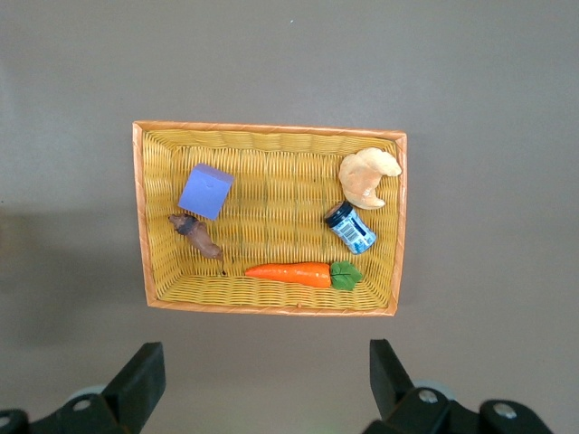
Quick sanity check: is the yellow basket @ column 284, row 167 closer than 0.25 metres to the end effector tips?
no

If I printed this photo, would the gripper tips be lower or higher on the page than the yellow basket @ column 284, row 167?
lower

